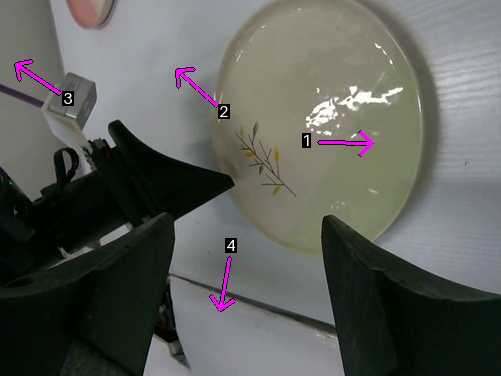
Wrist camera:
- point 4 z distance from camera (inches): 17
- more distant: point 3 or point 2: point 3
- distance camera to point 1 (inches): 9
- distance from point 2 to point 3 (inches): 21
